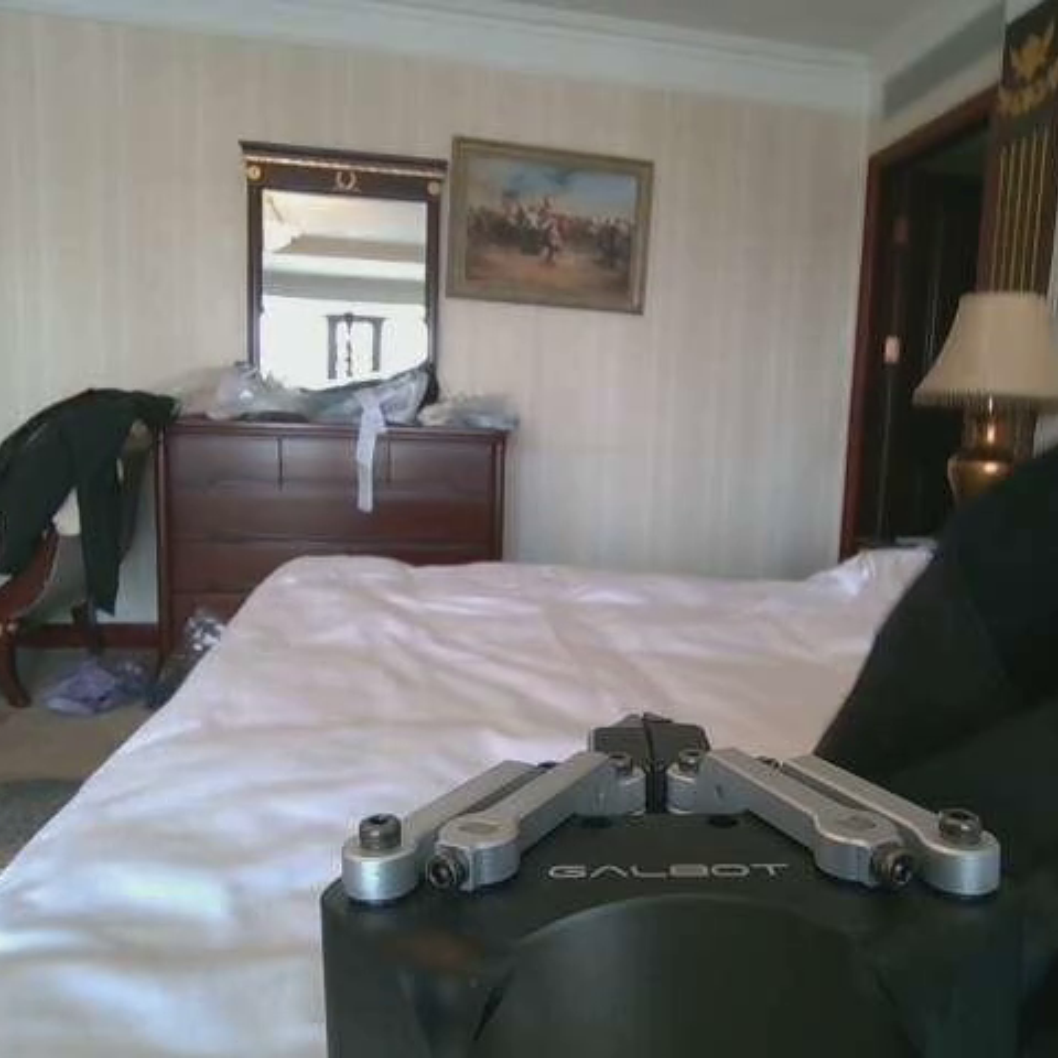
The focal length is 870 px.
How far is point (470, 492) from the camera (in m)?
3.054
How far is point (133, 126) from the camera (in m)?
3.104
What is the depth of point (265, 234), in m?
3.208
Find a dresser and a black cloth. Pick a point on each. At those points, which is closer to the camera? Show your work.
Dresser: at (254, 494), depth: about 291.9 cm
Black cloth: at (65, 450), depth: about 247.5 cm
Compare the depths: 247.5 < 291.9
Closer: black cloth
